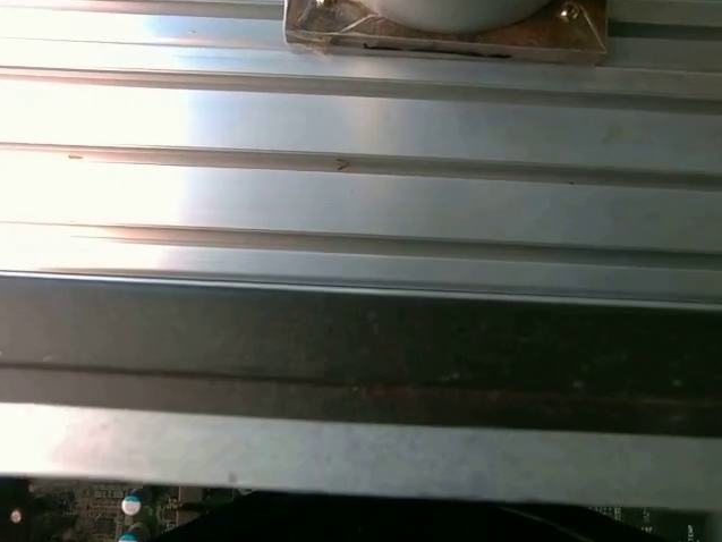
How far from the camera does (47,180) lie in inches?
8.84

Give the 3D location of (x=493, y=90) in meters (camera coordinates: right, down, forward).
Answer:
(0.067, -0.092, 0.229)

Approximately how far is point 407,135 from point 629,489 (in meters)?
0.204

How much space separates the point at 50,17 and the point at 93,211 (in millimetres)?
107

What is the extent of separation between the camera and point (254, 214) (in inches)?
8.82

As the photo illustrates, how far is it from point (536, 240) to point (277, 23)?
0.173 metres

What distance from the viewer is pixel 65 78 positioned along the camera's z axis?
230 mm

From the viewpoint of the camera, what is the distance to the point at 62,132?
0.227 meters

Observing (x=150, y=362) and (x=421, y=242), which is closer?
(x=150, y=362)

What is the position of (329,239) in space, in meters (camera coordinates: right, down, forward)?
(-0.016, -0.015, 0.224)

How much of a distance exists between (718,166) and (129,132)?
29.7 centimetres

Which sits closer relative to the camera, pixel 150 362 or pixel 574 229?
pixel 150 362

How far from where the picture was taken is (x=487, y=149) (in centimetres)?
22.6

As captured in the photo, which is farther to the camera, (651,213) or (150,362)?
(651,213)

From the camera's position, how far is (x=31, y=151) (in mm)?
226

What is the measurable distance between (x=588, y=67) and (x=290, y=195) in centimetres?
16.6

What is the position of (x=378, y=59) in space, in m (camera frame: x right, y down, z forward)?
(0.009, -0.108, 0.230)

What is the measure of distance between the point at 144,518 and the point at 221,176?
157 mm

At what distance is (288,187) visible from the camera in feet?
0.739

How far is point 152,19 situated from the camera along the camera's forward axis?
233mm

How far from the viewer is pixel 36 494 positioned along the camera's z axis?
0.182 metres
